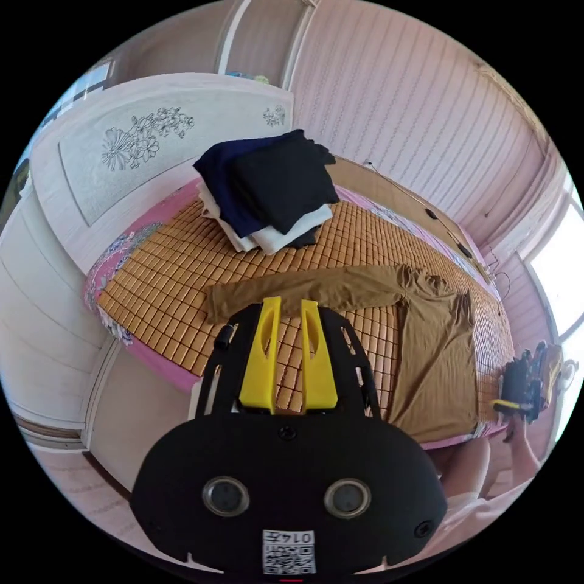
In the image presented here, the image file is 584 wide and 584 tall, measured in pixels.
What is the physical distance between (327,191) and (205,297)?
0.451 m

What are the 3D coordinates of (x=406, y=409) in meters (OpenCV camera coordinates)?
(0.289, 0.292, 0.338)

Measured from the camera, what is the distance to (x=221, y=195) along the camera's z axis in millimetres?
331

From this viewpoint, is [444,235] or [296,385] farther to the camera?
[444,235]

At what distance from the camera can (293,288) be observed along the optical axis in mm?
457

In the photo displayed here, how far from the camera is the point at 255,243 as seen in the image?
1.490ft

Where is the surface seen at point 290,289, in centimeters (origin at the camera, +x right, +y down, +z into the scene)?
(-1.5, -2.2, 45.4)

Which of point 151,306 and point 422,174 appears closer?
point 151,306

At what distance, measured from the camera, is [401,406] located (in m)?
0.345

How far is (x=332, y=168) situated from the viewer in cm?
116.0

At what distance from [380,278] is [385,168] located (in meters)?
1.836

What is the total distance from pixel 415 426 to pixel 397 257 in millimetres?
637

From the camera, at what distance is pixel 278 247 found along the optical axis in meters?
0.437

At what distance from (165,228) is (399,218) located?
125.5 cm

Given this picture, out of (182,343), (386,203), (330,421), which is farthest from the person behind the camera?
(386,203)

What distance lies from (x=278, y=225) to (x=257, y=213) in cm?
6.0

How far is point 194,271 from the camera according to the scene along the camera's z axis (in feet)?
1.379

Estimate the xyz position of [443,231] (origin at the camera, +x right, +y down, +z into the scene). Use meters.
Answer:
(1.269, -0.568, 1.077)

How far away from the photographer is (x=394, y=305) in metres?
0.510

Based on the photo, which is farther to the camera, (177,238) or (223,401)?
(177,238)

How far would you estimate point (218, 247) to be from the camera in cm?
47.8

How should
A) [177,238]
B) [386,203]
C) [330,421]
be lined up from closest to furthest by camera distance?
[330,421], [177,238], [386,203]

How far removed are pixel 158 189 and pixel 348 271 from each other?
3.136 feet
